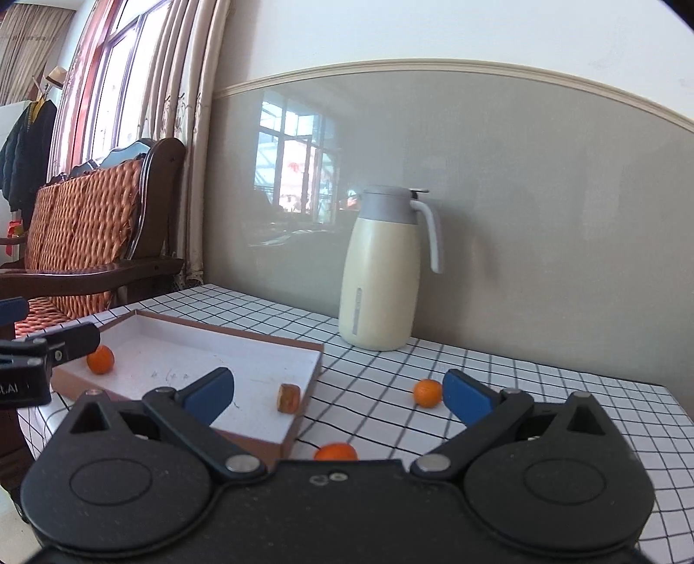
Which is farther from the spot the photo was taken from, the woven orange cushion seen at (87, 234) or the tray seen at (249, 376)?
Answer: The farther one is the woven orange cushion.
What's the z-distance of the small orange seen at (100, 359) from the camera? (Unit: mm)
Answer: Close to 342mm.
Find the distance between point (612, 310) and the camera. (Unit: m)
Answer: The depth is 0.458m.
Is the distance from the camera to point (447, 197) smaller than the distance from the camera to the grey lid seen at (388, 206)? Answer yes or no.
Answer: No.
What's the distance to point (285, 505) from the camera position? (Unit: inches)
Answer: Its depth is about 1.8in.
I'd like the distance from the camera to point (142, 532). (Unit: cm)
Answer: Estimated at 3.3cm.
